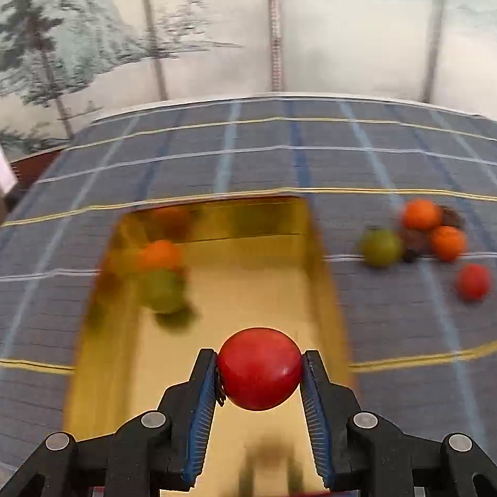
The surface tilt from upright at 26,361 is 90 deg.
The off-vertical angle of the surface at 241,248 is 89 deg.
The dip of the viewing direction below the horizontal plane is 45 deg.
